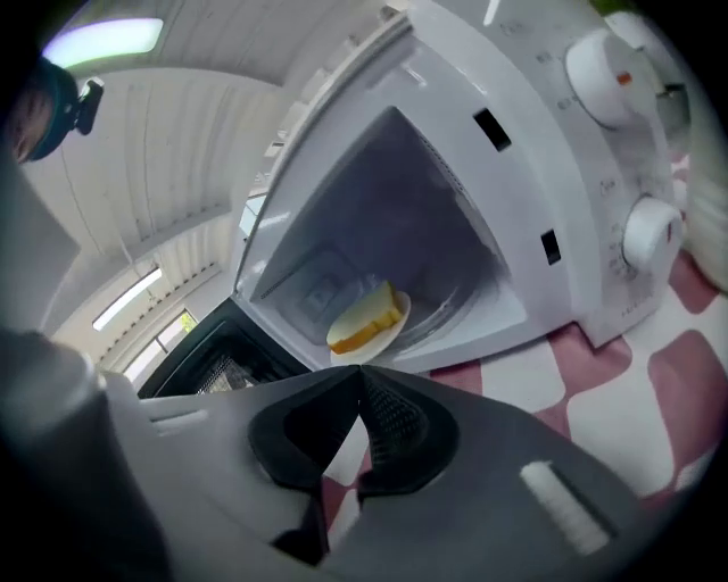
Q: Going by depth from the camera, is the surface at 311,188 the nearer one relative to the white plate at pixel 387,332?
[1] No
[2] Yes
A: 2
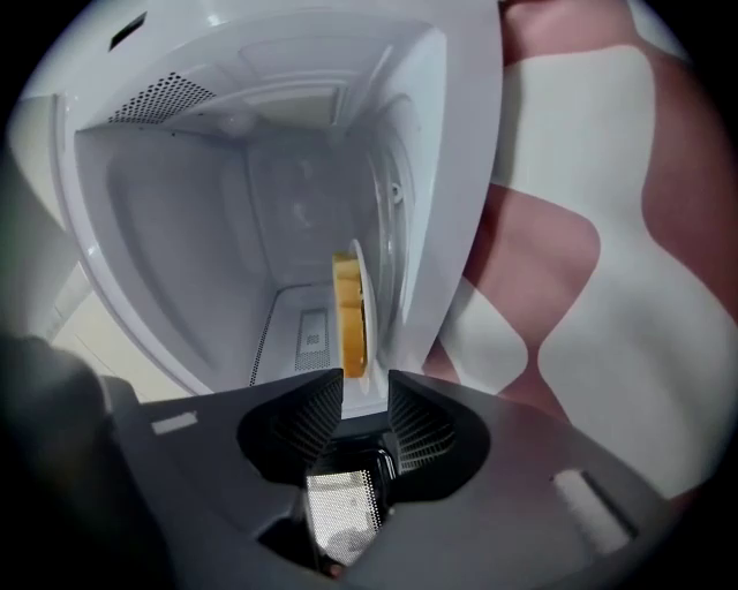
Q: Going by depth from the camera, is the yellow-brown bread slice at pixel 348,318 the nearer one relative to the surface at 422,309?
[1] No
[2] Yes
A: 1
